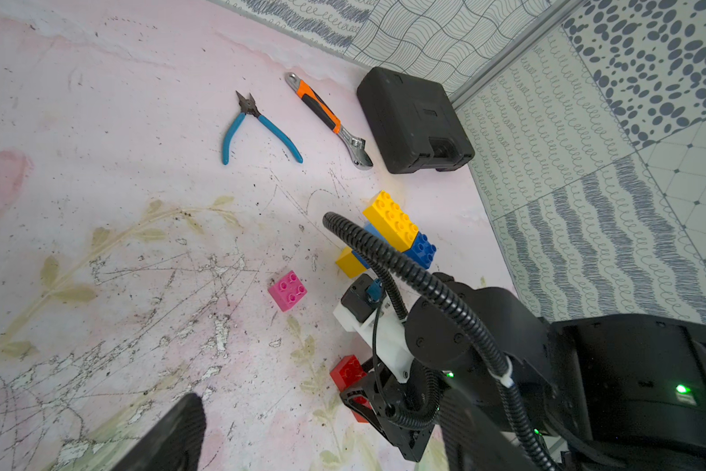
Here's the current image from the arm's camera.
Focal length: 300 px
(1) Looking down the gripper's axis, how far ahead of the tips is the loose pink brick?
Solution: 22.1 centimeters
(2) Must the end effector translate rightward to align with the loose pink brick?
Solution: No
